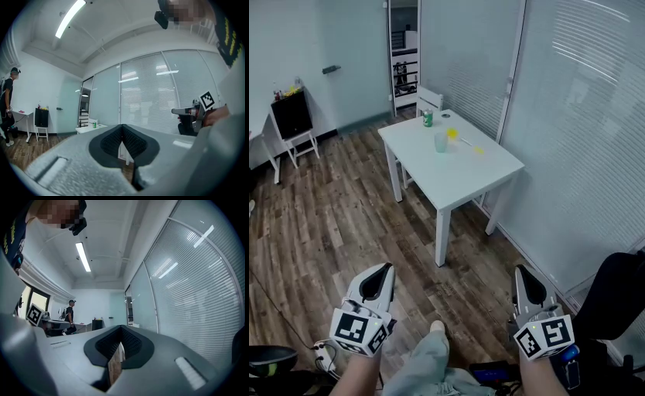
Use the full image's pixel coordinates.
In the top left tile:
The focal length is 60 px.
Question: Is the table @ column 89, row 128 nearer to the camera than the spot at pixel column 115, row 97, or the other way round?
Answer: The table @ column 89, row 128.

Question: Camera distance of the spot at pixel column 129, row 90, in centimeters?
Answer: Approx. 121.7 centimeters.

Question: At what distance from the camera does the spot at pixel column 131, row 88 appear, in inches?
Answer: Approx. 47.8 inches.

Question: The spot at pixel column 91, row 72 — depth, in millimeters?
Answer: Approx. 2217 millimeters.

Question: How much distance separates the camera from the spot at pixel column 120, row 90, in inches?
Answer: Approx. 51.9 inches.

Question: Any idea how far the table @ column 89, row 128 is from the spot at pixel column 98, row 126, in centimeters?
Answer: Approx. 22.1 centimeters.

